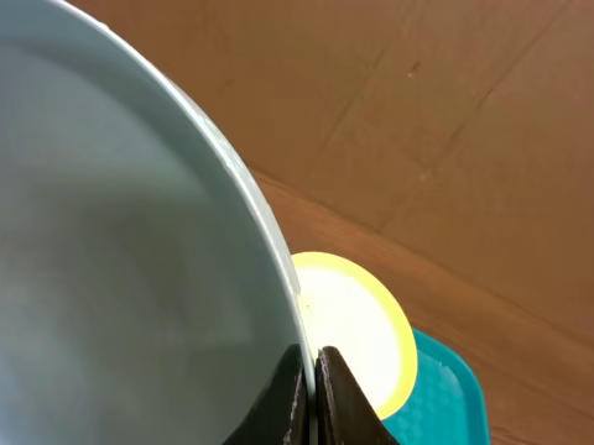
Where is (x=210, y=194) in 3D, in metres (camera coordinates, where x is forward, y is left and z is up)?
(0.094, 0.020, 0.006)

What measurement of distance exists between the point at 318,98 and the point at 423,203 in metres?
0.217

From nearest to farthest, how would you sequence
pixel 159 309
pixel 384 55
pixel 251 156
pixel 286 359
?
pixel 286 359 < pixel 159 309 < pixel 384 55 < pixel 251 156

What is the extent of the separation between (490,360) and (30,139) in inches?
22.56

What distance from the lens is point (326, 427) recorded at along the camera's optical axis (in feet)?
0.210

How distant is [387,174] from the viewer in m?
0.570

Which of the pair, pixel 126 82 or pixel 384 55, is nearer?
pixel 126 82

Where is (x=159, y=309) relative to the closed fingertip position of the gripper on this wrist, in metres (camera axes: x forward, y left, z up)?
(0.018, 0.042, 0.010)

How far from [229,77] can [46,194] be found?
1.482 feet

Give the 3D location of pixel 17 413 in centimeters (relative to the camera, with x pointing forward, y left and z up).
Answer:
(13.8, 9.4, -6.5)

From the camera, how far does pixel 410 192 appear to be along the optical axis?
22.84 inches

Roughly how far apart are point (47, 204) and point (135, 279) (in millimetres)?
34

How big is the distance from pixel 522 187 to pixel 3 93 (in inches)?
23.32

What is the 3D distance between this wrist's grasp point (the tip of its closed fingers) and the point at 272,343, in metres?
0.011

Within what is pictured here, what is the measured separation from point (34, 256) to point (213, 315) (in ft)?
0.208

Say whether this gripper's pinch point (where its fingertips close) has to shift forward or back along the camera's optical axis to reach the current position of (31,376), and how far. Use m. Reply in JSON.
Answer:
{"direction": "forward", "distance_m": 0.039}

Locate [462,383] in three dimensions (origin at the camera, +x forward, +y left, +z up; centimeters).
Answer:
(46.1, -19.3, -18.9)

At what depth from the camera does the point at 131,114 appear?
0.316ft

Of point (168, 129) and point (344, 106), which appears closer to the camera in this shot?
point (168, 129)

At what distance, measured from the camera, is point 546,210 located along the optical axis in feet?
1.844

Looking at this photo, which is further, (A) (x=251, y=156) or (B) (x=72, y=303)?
(A) (x=251, y=156)

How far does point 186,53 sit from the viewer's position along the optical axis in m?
0.520

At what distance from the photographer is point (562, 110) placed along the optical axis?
1.587ft

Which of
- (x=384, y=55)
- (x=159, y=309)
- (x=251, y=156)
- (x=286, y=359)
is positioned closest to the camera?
(x=286, y=359)

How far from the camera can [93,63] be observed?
9.3 centimetres

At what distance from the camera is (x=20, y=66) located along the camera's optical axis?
10.0 cm

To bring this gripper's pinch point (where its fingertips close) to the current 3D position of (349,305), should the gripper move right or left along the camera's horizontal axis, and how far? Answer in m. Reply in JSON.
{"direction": "right", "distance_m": 0.058}
